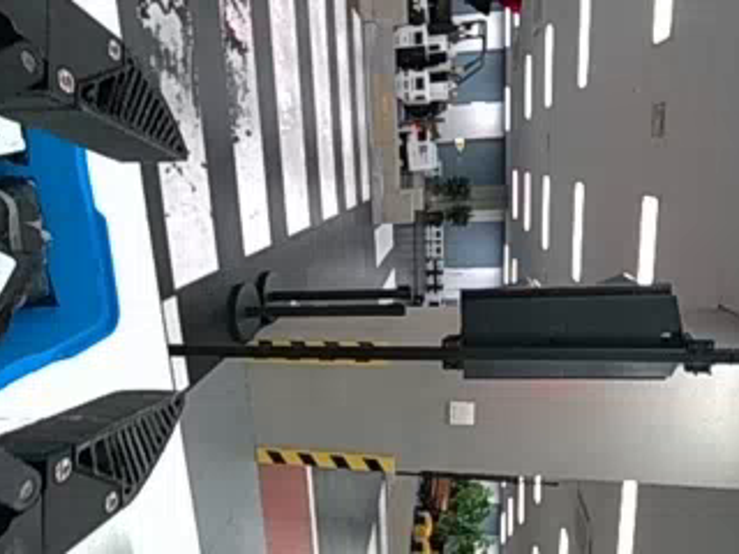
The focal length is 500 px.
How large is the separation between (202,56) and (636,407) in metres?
2.654

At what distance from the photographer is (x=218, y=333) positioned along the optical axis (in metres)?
2.456

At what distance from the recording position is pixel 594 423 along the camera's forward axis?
2473 millimetres

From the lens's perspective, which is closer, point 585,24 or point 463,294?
point 463,294

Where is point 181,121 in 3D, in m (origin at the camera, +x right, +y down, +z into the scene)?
(-0.817, -0.677, 2.133)

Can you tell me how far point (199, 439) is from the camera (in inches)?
89.04

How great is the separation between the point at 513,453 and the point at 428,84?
8.136m

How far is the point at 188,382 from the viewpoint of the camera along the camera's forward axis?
7.147 feet

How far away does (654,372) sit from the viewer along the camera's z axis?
5.738 ft

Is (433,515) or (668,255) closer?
(668,255)

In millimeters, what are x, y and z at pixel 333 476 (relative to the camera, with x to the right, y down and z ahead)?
(-335, 1849, 4607)

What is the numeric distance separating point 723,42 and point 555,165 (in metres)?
4.633

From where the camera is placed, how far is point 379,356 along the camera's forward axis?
1.779 meters

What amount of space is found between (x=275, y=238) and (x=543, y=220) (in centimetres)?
597.9

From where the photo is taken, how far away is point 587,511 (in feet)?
18.697

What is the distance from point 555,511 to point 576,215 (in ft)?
13.565

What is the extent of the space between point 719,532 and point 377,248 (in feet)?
16.604

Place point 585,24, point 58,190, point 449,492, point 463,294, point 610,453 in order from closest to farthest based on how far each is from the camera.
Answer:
1. point 58,190
2. point 463,294
3. point 610,453
4. point 585,24
5. point 449,492

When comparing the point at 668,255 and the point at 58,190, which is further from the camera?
the point at 668,255

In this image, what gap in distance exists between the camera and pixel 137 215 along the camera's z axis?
2.140 feet

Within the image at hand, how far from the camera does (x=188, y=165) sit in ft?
7.180

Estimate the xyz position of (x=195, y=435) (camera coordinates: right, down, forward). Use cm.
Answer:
(-78.9, 71.6, 223.3)

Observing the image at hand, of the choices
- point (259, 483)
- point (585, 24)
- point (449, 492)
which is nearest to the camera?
point (259, 483)
